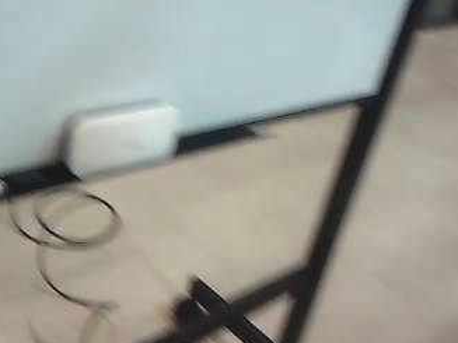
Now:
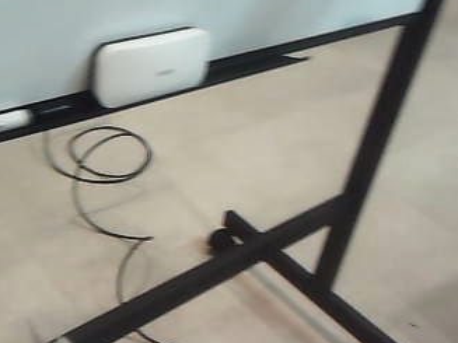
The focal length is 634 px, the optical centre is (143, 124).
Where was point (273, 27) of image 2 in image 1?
[237, 102]
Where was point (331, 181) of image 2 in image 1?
[292, 248]
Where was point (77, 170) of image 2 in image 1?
[45, 235]
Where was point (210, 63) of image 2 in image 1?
[179, 137]
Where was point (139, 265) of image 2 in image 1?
[103, 332]
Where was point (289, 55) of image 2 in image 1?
[255, 130]
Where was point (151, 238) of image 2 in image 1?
[117, 305]
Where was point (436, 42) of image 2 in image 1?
[394, 116]
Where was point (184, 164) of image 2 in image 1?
[150, 230]
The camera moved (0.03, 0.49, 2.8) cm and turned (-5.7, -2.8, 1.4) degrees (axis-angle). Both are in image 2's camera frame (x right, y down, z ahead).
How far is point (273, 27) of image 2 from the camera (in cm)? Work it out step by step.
Match in image 1: (237, 102)
Lens distortion: small
With the camera's turn undone = (237, 102) rotated by (5.7, 2.8, -1.4) degrees = (269, 35)
Shift in y = 35 - 27 = 8 px, too small to triangulate
Estimated depth ~ 72.9 cm
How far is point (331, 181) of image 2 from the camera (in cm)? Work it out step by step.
Match in image 1: (292, 248)
Lens distortion: small
With the camera's turn undone = (292, 248) rotated by (5.7, 2.8, -1.4) degrees = (325, 181)
Shift in x = 325 - 331 = -6 px, too small to triangulate
Estimated depth ~ 173.5 cm
